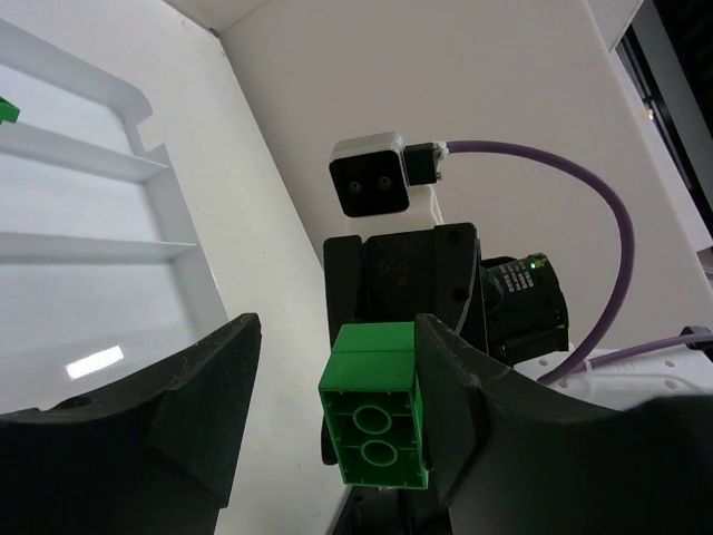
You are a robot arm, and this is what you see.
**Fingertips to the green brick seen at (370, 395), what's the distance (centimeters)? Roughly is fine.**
~3 cm.

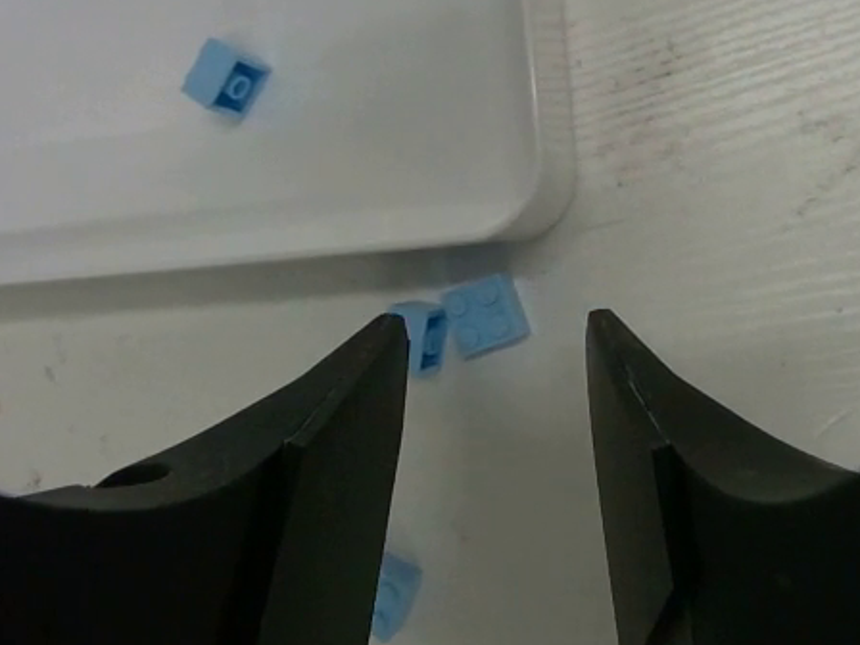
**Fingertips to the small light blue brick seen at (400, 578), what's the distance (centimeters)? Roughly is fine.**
~8 cm.

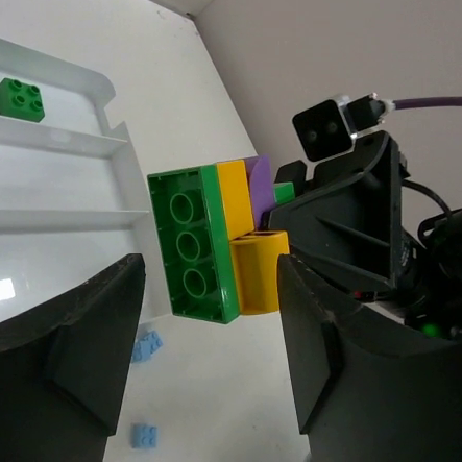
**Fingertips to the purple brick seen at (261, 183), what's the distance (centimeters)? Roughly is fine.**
~5 cm.

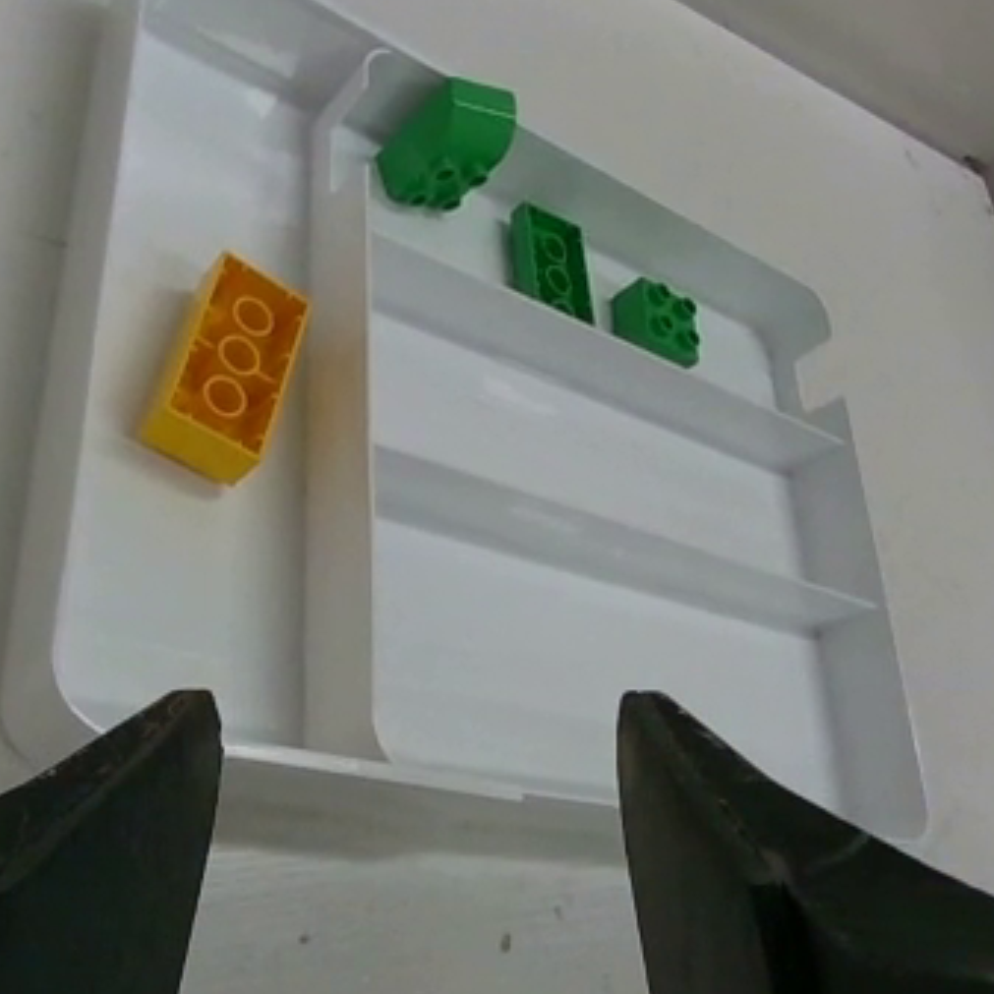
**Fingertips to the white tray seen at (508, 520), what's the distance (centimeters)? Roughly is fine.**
~25 cm.

